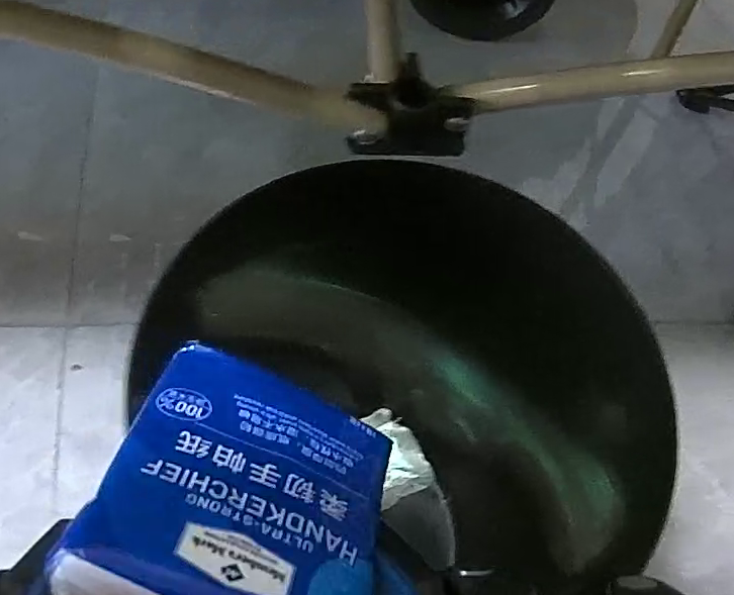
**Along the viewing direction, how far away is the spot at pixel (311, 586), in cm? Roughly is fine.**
11

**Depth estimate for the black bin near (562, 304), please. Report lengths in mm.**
353

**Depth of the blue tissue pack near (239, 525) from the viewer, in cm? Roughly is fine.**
12

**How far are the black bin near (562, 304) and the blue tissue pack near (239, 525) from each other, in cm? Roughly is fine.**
26

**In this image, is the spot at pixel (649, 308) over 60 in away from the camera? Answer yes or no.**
No.

